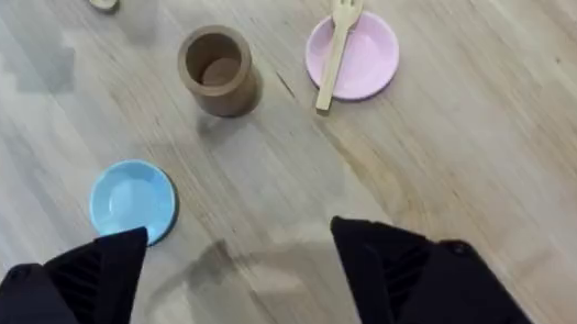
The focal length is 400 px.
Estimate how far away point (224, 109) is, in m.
0.340
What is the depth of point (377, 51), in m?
0.349
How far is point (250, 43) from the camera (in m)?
0.369
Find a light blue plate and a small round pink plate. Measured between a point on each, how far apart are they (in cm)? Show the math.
Light blue plate: pixel (133, 196), depth: about 36.5 cm
Small round pink plate: pixel (372, 53), depth: about 35.0 cm
Difference in the image plane: about 24.5 cm
Depth difference = 36.5 - 35.0 = 1.5 cm
Distance = sqrt(difference in the image plane^2 + depth difference^2) = sqrt(24.5^2 + 1.5^2) = 24.5 cm
